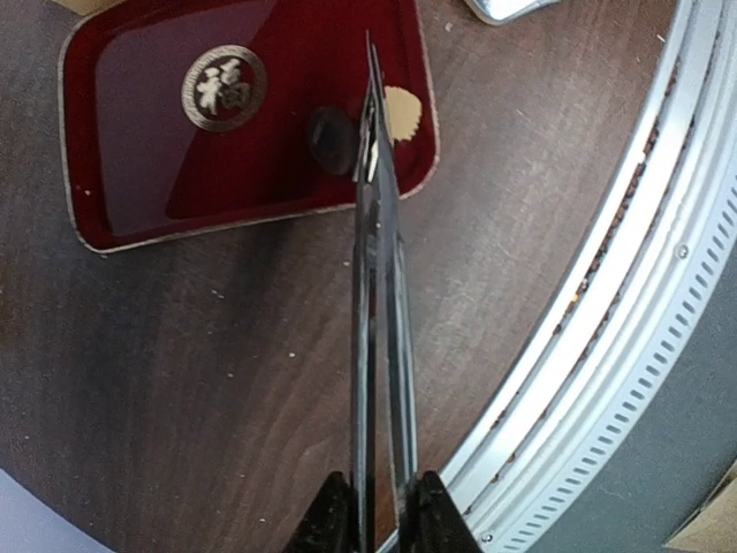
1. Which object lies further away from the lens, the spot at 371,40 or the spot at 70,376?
the spot at 70,376
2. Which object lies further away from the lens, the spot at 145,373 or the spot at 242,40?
the spot at 145,373
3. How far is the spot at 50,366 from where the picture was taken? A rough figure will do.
roughly 0.25 m
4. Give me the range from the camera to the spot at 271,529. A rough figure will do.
roughly 0.28 m
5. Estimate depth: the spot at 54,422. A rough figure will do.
roughly 0.27 m
